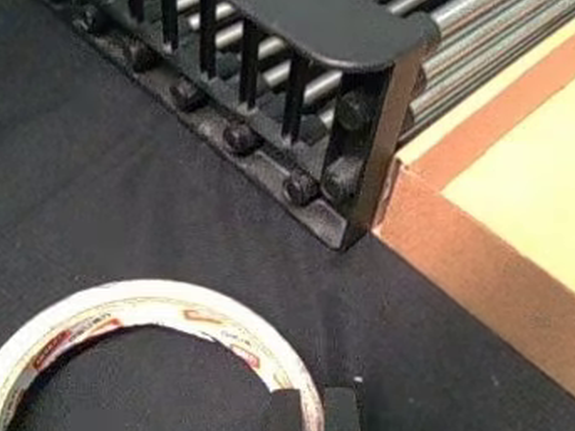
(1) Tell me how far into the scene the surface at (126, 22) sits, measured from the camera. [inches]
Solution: 11 inches.
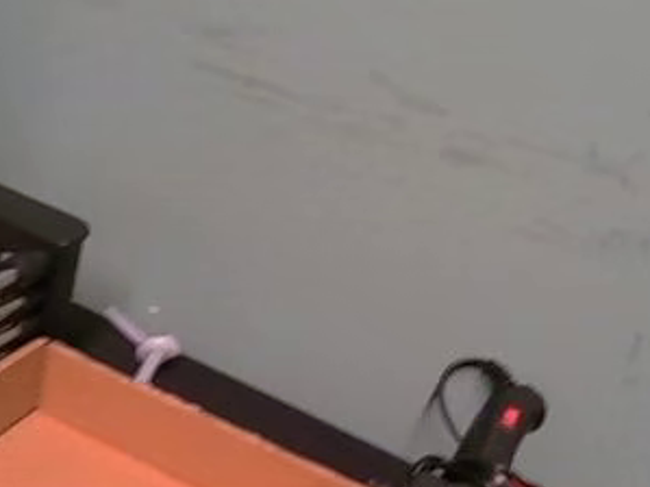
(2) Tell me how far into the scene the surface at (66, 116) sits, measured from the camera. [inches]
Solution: 20 inches.
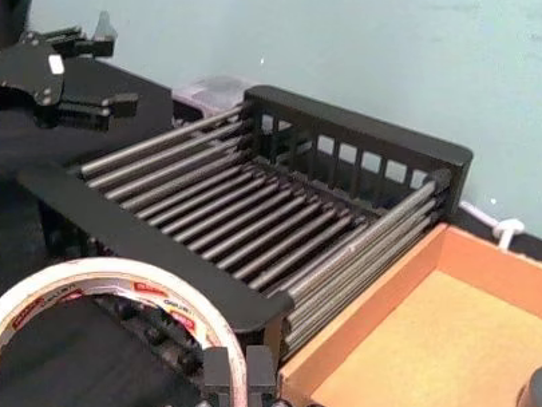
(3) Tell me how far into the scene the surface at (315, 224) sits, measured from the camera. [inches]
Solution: 18 inches.
